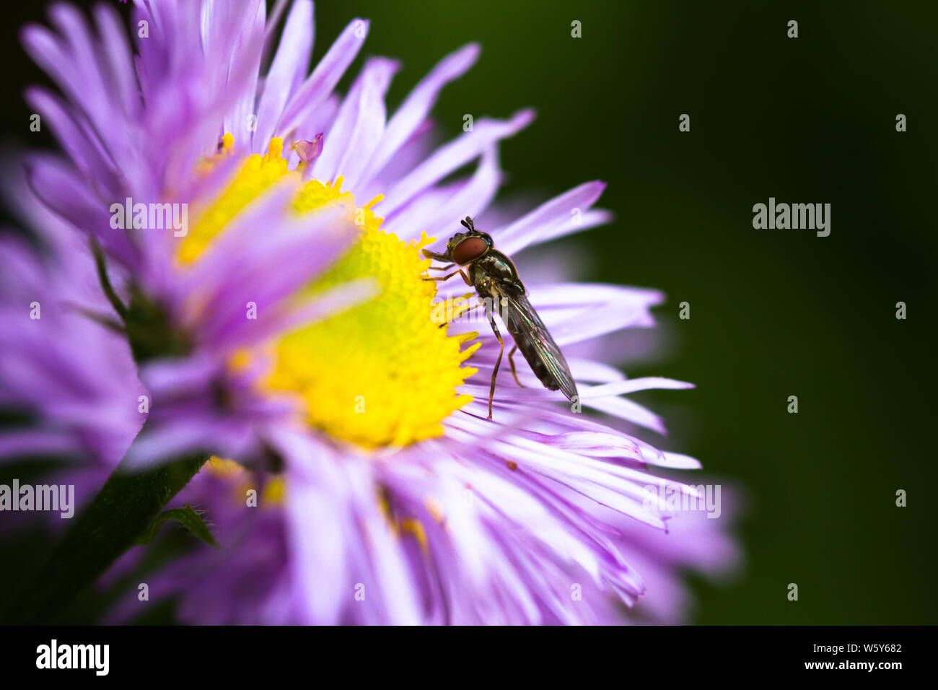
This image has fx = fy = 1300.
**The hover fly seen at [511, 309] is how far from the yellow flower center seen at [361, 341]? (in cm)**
1.0 cm

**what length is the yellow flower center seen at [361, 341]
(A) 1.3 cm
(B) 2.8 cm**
(A) 1.3 cm

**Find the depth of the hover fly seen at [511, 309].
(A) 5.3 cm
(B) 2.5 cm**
(A) 5.3 cm

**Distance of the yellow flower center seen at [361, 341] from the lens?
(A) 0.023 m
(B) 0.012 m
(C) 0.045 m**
(C) 0.045 m

